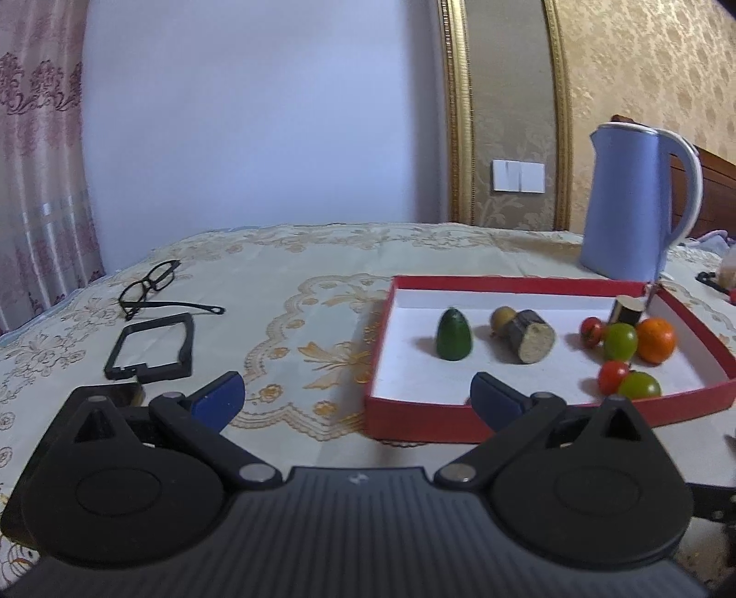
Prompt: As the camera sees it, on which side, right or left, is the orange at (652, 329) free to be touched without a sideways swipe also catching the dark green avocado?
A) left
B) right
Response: B

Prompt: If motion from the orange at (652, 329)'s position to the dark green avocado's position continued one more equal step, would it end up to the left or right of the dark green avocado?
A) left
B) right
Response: A

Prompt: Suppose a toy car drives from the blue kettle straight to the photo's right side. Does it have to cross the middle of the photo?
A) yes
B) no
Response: B

